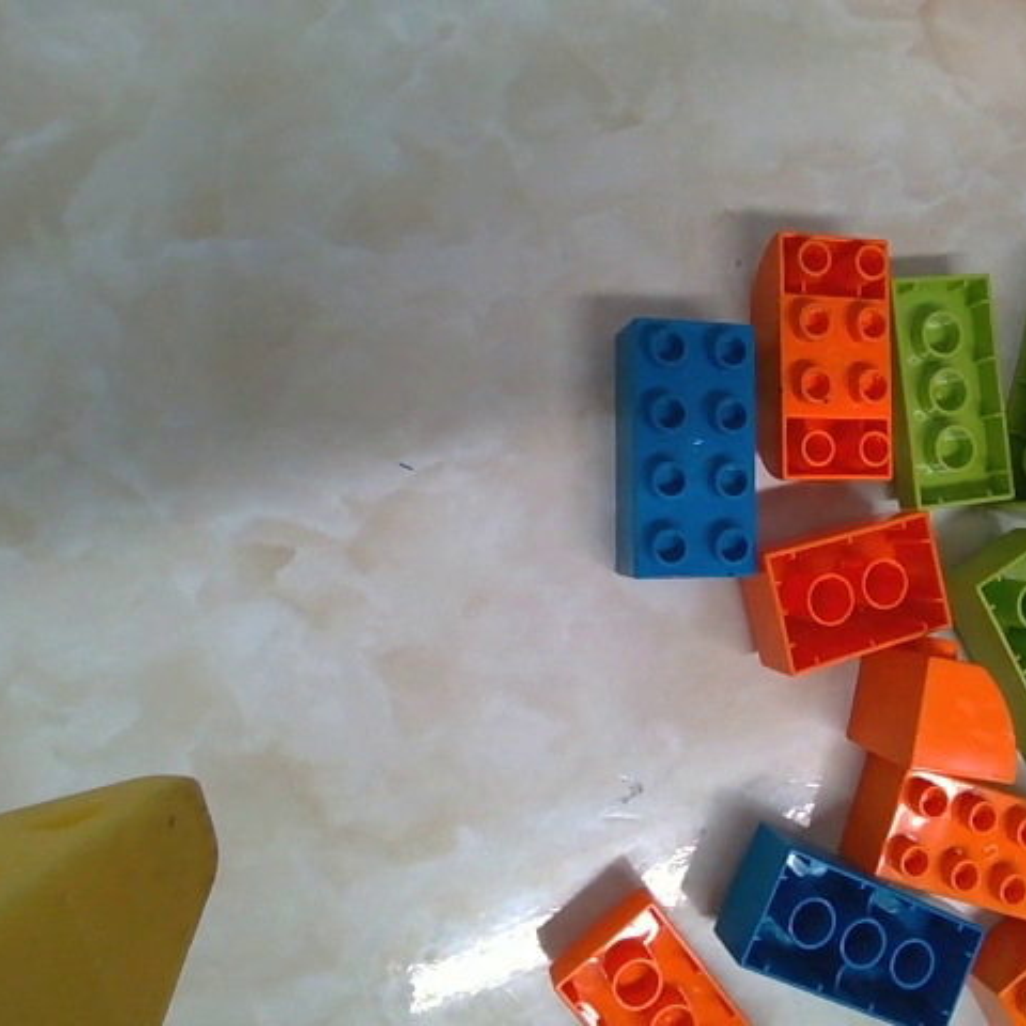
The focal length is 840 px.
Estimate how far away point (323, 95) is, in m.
0.205
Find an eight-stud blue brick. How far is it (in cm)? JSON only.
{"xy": [687, 449], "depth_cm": 20.6}
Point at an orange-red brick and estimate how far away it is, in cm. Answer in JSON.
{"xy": [826, 353], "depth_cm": 21.6}
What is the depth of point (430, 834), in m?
0.209
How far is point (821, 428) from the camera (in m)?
0.220
